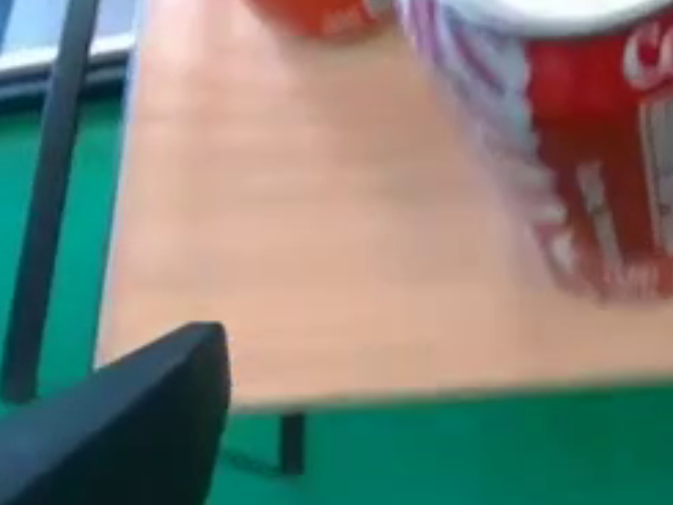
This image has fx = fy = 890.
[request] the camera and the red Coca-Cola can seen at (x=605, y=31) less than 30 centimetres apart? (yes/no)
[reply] Yes
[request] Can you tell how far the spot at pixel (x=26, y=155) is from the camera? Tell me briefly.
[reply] 53.2 centimetres, roughly.
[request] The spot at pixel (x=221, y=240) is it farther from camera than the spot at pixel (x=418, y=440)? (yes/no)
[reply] No
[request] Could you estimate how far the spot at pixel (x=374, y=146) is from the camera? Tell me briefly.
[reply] It's roughly 27.4 centimetres from the lens.
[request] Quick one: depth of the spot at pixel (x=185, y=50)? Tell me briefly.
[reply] Roughly 31.7 centimetres.
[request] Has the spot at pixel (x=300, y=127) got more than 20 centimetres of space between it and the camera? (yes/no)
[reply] Yes
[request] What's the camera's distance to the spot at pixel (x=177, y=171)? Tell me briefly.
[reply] I'd estimate 30.2 centimetres.
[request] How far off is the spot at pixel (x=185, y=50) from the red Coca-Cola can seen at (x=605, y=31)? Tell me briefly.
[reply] ~21.4 centimetres
